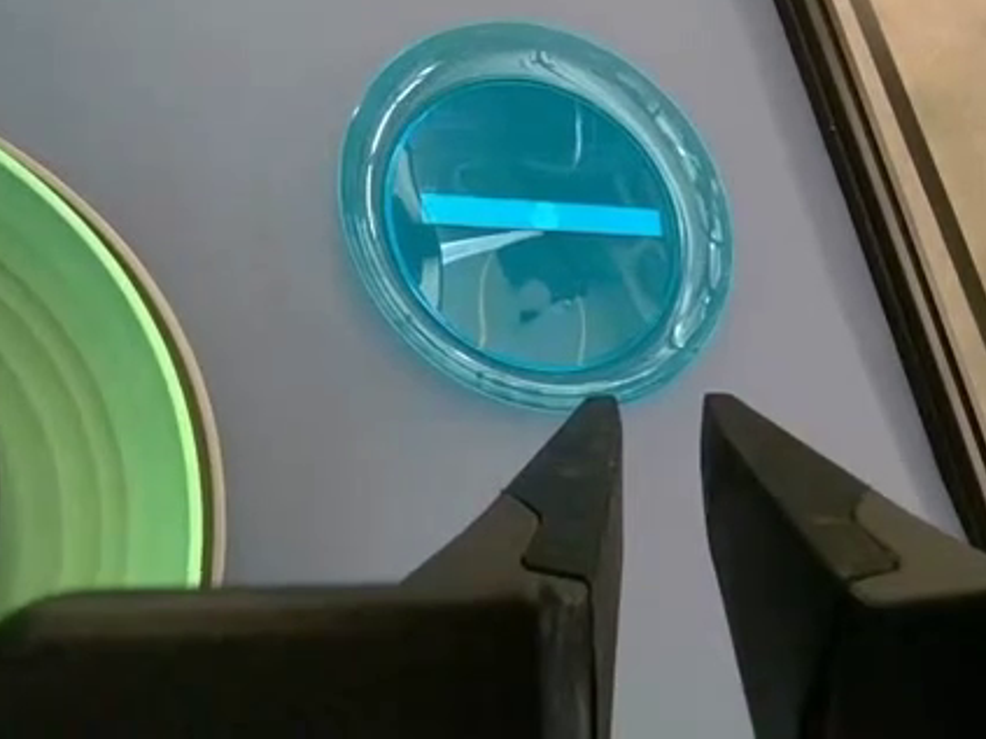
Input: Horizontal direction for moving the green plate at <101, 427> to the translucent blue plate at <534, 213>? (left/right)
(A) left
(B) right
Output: (B) right
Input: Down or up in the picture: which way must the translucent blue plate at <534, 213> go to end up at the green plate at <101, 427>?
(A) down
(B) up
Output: (A) down
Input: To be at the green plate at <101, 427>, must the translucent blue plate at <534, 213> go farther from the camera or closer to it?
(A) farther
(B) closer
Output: (B) closer
